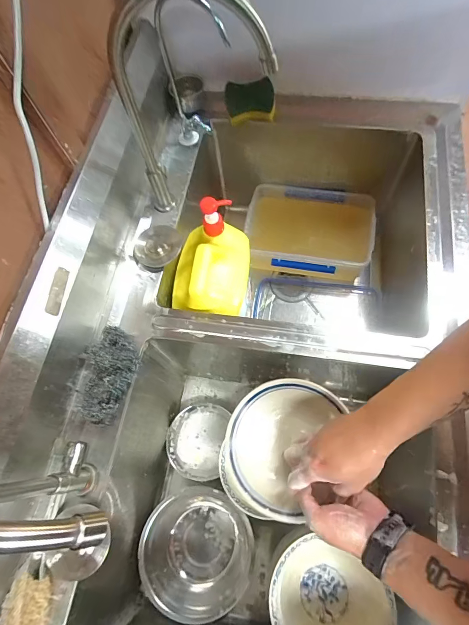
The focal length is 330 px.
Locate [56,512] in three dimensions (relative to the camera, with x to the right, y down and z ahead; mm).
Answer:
(-239, 270, 455)

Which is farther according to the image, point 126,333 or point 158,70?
point 158,70

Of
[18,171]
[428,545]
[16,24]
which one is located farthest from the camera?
[18,171]

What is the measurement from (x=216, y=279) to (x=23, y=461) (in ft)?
1.291

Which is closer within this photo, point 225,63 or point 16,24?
point 16,24

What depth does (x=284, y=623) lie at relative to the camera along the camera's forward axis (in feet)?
1.586

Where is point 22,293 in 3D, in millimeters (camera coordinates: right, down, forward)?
(-271, -24, 446)

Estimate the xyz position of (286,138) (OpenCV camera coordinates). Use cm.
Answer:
(11.8, -39.1, 76.3)

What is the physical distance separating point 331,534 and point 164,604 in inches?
15.51

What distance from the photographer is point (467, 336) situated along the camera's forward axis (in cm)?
32.9

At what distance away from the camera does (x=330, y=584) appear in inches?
20.83

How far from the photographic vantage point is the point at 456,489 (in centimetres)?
41.8

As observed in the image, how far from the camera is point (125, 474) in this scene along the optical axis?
0.636 metres

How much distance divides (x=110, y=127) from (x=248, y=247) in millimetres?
307

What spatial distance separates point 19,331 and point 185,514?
480 millimetres

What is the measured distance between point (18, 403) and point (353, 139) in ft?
2.505

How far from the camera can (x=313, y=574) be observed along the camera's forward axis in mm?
538

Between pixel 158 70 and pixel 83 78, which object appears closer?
pixel 83 78

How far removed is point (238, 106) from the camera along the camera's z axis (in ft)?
2.334

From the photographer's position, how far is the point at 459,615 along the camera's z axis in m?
0.275

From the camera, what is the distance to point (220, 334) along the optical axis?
1.749 feet

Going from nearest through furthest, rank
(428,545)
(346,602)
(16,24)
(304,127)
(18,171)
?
1. (428,545)
2. (16,24)
3. (18,171)
4. (346,602)
5. (304,127)
